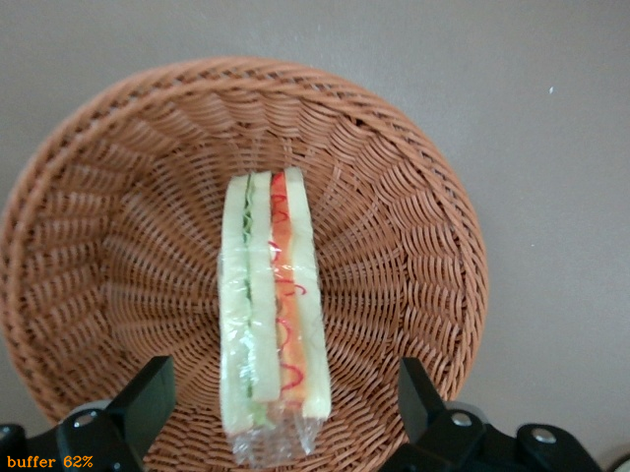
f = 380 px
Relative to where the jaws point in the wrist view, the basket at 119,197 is 0.07 metres up.
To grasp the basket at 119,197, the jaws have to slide left.
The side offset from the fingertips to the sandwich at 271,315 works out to 0.01 metres to the left.
